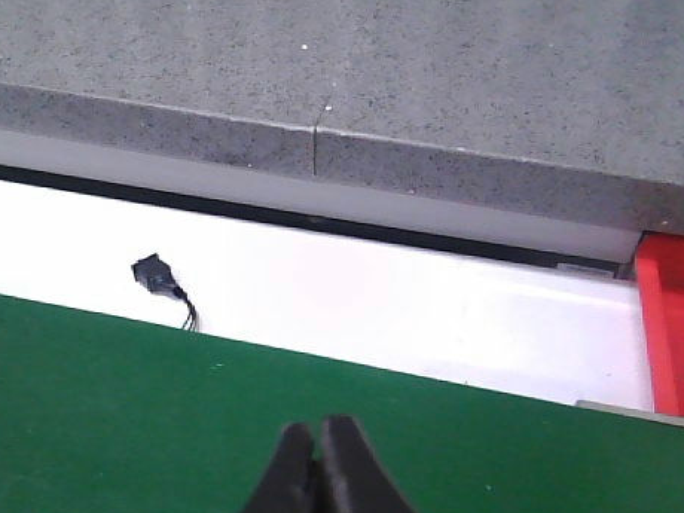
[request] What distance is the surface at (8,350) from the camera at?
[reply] 0.367m.
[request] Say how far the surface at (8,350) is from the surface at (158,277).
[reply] 0.138m.
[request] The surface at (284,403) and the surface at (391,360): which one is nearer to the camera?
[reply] The surface at (284,403).
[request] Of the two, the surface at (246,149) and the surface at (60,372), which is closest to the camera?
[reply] The surface at (60,372).
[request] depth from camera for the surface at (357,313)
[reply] 0.491m.
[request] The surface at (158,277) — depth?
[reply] 0.493m.
